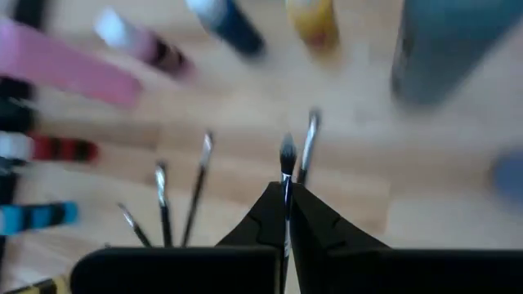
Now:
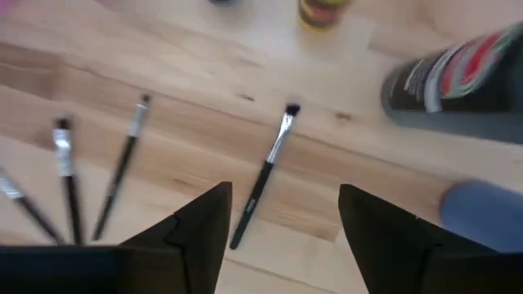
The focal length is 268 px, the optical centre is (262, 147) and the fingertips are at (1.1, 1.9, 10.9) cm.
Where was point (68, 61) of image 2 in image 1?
[166, 126]
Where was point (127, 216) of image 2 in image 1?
[202, 230]
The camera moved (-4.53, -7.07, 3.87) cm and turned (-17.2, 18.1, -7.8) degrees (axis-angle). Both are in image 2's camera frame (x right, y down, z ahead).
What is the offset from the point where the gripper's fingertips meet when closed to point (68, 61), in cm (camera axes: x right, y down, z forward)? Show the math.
Match in image 1: (166, 126)
Lens distortion: small
Corrected for the turn = (166, 126) rotated by (17.2, -18.1, 7.8) degrees = (50, 2)
Shift in y = 2 − 61 = -59 px
Pixels from centre = 2 − 147 = -145 px
Depth = (focal length × move down − pixels from centre × move ahead) ÷ shift = (268 × (-7.07) − (-145) × 3.87) ÷ (-59) = (-1894.76 − (-561.15)) ÷ (-59) = -1333.61 ÷ (-59) = 22.6 cm
Right of the camera ≈ -16.6 cm
Down from the camera ≈ -7.3 cm
From the fingertips = (right, down, depth) − fingertips = (-16.6, -7.3, 22.6) − (1.1, 1.9, 10.9) = (-17.7, -9.2, 11.7) cm
Would the fingertips close on that exact spot? no
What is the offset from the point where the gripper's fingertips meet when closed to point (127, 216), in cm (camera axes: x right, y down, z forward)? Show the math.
Match in image 1: (202, 230)
Lens distortion: small
Corrected for the turn = (202, 230) rotated by (17.2, -18.1, 7.8) degrees = (101, 136)
Shift in y = 136 − 216 = -80 px
Pixels from centre = 136 − 147 = -11 px
Depth = (focal length × move down − pixels from centre × move ahead) ÷ shift = (268 × (-7.07) − (-11) × 3.87) ÷ (-80) = (-1894.76 − (-42.57)) ÷ (-80) = -1852.19 ÷ (-80) = 23.2 cm
Right of the camera ≈ -11.9 cm
Down from the camera ≈ 6.0 cm
From the fingertips = (right, down, depth) − fingertips = (-11.9, 6.0, 23.2) − (1.1, 1.9, 10.9) = (-13.0, 4.1, 12.3) cm
Would the fingertips close on that exact spot? no
